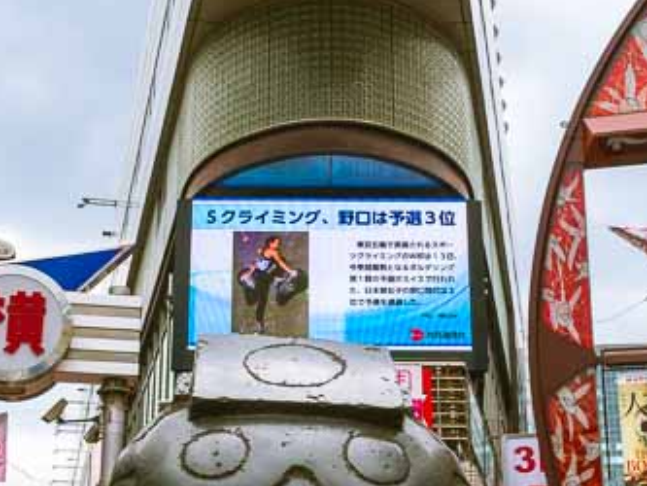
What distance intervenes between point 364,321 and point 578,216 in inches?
373

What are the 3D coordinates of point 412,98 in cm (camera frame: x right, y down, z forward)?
(166, -265, 2191)

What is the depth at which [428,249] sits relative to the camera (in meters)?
19.9

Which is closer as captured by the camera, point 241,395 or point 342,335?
point 241,395

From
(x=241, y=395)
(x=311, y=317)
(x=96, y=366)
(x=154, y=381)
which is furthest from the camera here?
(x=154, y=381)

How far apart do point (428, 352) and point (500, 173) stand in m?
15.8

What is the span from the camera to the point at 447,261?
19.8 m

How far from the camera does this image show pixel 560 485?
28.7 ft

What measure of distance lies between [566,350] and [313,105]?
1261cm

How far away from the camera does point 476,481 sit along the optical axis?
20.7 meters

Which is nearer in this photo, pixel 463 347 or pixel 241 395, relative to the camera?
pixel 241 395

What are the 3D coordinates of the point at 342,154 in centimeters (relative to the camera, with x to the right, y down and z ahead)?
(35, -153, 2081)

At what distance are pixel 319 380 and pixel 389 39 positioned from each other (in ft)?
59.0

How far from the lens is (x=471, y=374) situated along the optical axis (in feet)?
64.3

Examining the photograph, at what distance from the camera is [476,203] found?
2072 cm

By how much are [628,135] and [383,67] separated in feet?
38.8

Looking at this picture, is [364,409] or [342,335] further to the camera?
[342,335]

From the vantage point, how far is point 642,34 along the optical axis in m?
10.8

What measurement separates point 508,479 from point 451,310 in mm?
3055

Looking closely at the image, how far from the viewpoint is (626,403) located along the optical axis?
113 feet

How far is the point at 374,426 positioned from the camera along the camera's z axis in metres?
4.75

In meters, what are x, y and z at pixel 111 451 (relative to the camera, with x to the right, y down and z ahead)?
(-2.14, 2.13, 12.09)

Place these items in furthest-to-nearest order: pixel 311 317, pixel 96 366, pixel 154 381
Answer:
pixel 154 381 → pixel 311 317 → pixel 96 366
